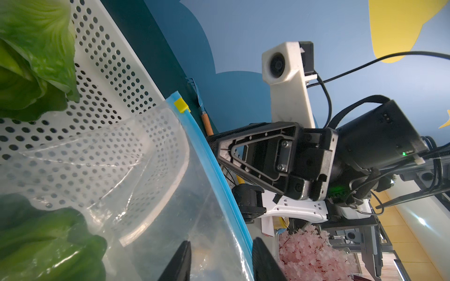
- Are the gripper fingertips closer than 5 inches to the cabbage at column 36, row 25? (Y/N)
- N
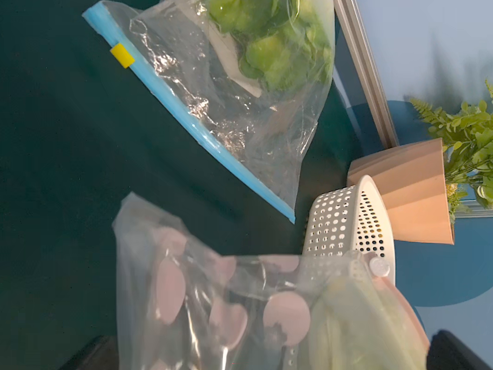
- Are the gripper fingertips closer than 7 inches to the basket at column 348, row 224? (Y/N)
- N
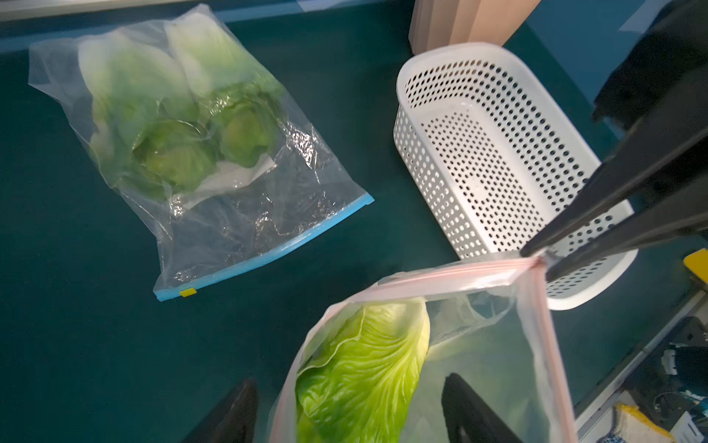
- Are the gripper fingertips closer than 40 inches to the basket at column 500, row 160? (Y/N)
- Y
